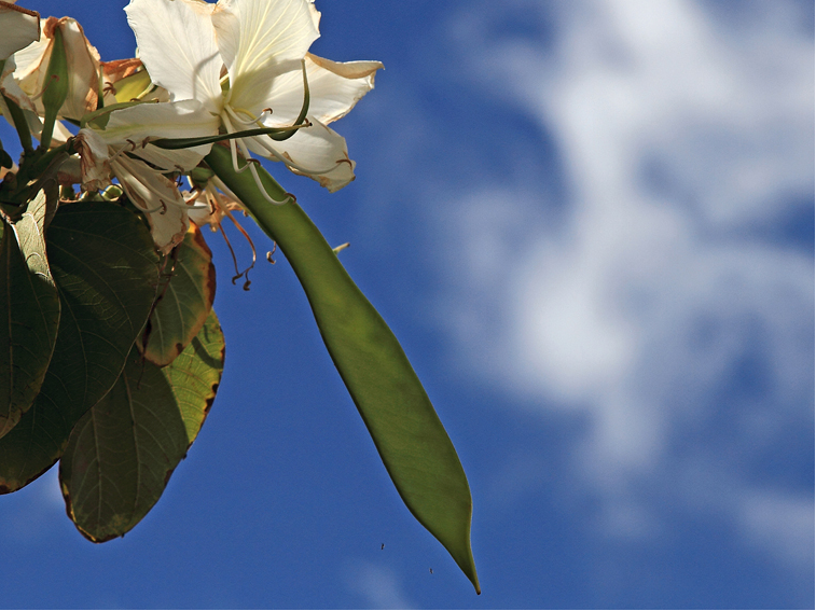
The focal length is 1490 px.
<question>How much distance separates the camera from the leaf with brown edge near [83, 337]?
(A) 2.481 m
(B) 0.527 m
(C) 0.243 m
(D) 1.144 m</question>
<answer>(B)</answer>
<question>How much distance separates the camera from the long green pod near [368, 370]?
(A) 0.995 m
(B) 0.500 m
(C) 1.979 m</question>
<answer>(B)</answer>
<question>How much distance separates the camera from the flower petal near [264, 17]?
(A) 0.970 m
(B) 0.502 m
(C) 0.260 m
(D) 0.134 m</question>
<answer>(B)</answer>
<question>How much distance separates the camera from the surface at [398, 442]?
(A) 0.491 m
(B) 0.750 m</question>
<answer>(A)</answer>
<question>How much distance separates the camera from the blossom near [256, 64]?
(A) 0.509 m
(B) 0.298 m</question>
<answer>(A)</answer>
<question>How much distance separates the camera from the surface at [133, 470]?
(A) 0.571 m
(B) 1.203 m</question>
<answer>(A)</answer>
